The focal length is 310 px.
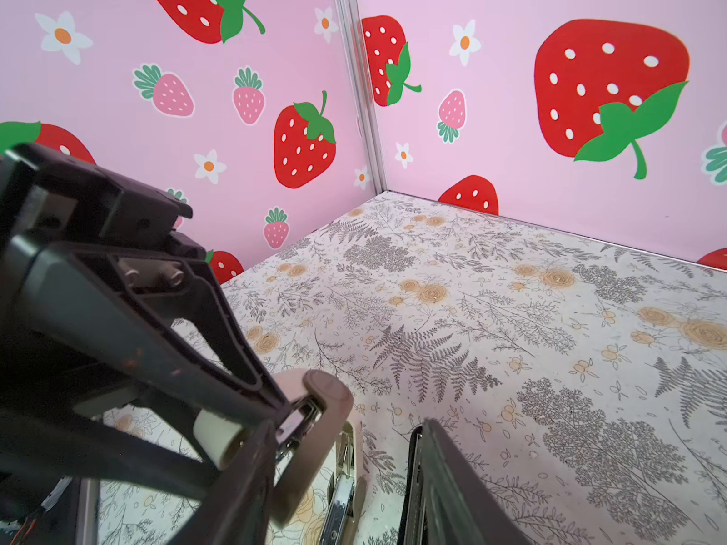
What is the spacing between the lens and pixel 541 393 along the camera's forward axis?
1.063 feet

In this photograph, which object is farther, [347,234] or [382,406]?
[347,234]

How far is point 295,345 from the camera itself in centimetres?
45.2

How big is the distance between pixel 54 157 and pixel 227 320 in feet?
0.235

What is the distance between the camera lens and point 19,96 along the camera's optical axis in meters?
0.426

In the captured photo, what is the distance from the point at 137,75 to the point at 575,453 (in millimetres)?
772

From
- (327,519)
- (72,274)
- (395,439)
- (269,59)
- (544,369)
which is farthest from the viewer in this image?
(269,59)

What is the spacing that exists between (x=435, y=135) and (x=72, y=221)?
68.8cm

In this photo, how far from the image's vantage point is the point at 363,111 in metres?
0.779

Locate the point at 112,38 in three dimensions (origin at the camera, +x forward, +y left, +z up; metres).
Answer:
(0.468, 0.409, 0.357)

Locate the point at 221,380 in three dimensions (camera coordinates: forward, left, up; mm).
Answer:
(96, 46, -32)

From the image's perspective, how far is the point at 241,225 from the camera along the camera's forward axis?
690 millimetres

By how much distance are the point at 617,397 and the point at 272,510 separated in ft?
1.148

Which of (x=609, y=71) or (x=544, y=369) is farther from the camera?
(x=609, y=71)

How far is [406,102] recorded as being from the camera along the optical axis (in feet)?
2.283

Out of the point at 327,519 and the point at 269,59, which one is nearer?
the point at 327,519

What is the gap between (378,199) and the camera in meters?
0.809

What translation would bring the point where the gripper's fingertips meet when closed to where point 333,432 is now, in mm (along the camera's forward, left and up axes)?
(16, 5, -6)

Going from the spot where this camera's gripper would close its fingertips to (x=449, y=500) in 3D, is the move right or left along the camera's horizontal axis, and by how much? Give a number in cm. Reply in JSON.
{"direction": "right", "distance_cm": 2.5}

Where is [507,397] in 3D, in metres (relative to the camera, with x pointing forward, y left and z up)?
(0.328, -0.148, -0.121)

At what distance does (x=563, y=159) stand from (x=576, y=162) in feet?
0.067

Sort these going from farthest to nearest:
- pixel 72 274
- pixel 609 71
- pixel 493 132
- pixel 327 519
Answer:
pixel 493 132 → pixel 609 71 → pixel 327 519 → pixel 72 274

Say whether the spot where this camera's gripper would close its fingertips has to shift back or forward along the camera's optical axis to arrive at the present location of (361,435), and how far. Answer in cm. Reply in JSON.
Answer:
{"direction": "forward", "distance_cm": 22.2}

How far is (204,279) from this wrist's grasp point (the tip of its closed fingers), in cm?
8.3

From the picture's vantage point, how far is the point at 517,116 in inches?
20.90

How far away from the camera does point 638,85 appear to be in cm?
40.2
